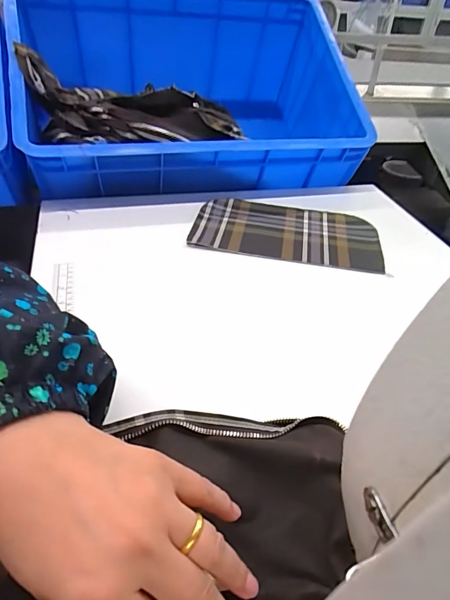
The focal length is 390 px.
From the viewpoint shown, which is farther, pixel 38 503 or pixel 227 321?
pixel 227 321

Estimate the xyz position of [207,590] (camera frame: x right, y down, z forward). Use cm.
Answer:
(-0.8, 13.9, 16.8)

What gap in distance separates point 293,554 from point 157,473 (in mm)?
106

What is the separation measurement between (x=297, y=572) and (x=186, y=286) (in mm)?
398

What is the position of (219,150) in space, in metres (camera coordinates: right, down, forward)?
(-0.007, -0.204, 0.590)

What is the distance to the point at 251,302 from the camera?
0.537 metres

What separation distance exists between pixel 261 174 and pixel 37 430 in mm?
550

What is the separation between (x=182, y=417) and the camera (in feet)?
0.895

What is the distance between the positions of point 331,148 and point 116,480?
58.3 centimetres

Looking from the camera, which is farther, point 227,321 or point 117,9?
point 117,9

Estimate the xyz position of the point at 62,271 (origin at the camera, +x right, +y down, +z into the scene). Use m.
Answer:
(-0.186, -0.029, 0.466)

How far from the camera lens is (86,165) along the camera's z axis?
55.8 centimetres

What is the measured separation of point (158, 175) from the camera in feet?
1.974

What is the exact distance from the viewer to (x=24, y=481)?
167mm

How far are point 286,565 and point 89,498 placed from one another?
0.129 m

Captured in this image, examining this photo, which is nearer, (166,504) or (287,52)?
(166,504)

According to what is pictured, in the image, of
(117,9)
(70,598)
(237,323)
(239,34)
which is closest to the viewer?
(70,598)

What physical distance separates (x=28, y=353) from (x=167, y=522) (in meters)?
0.113

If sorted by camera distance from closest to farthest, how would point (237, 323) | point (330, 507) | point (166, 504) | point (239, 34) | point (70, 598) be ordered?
point (70, 598) → point (166, 504) → point (330, 507) → point (237, 323) → point (239, 34)

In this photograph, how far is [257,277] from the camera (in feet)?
1.702

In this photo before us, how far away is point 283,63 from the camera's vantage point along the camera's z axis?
857mm

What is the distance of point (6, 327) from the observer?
205 mm

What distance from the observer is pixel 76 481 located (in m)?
0.170
